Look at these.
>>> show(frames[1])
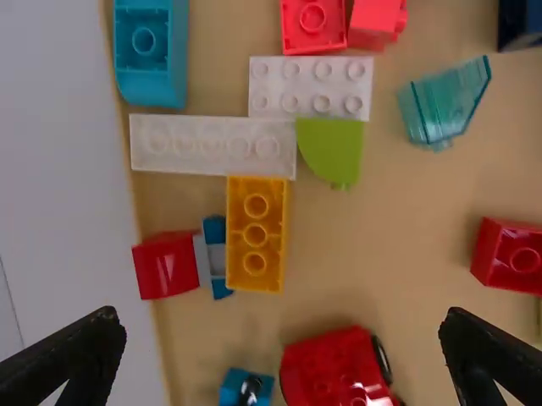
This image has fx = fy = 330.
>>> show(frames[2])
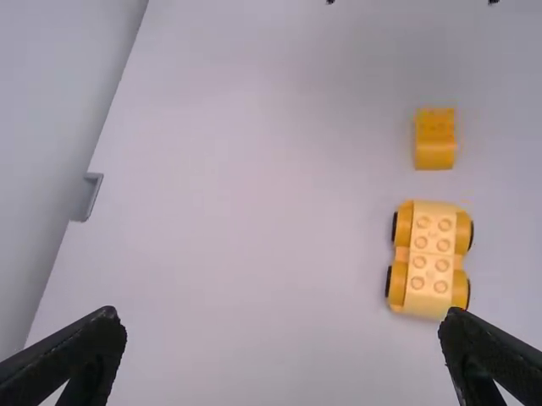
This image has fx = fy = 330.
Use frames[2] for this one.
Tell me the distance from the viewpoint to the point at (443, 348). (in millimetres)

95 mm

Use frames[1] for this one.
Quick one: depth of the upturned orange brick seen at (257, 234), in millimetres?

185 mm

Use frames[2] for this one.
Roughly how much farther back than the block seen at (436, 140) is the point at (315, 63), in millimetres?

91 mm

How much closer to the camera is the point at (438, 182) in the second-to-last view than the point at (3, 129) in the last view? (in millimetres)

178 mm

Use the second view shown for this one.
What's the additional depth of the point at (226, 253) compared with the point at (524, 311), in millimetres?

84 mm

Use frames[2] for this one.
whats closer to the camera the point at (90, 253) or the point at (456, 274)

the point at (456, 274)

